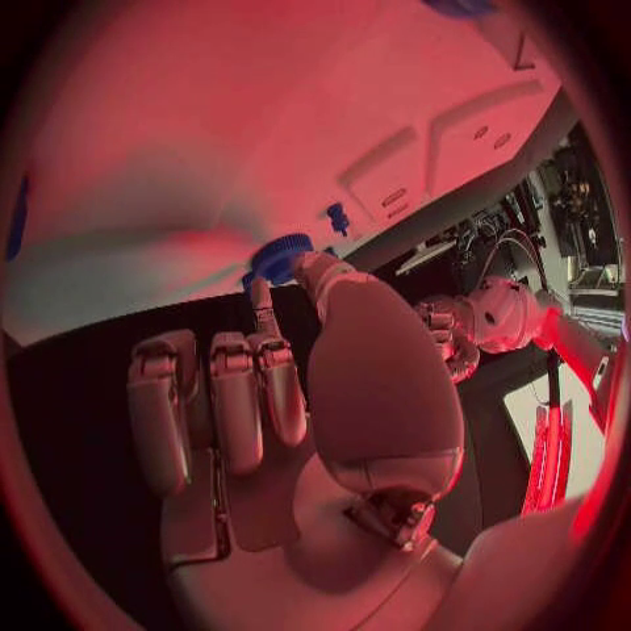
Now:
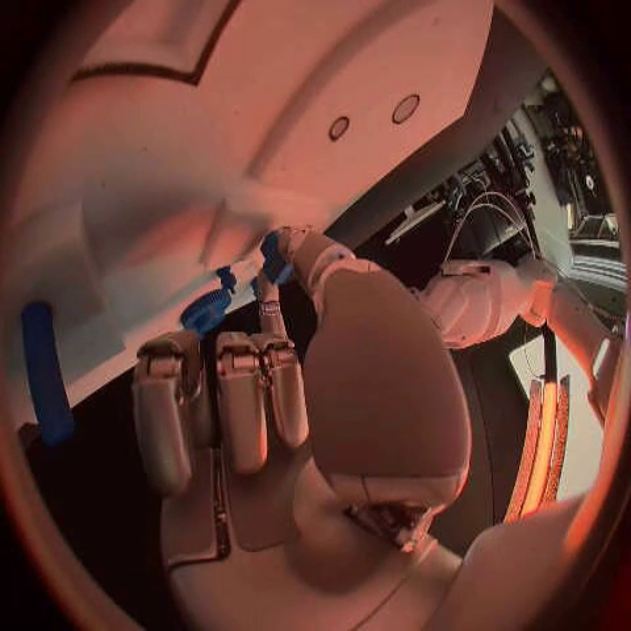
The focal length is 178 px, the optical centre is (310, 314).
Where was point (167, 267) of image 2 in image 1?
[333, 151]
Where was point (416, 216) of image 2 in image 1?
[426, 252]
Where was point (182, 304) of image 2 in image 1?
[276, 230]
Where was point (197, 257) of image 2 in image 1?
[348, 169]
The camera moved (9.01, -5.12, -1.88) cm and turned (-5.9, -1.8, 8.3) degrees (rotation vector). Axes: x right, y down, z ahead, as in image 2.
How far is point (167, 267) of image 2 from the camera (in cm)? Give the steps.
In image 1: (333, 151)
Lens distortion: too large to triangulate
Depth by eye ≈ 8.6 cm
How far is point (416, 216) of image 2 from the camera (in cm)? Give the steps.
In image 1: (426, 252)
Lens distortion: too large to triangulate
Depth by eye ≈ 120.5 cm
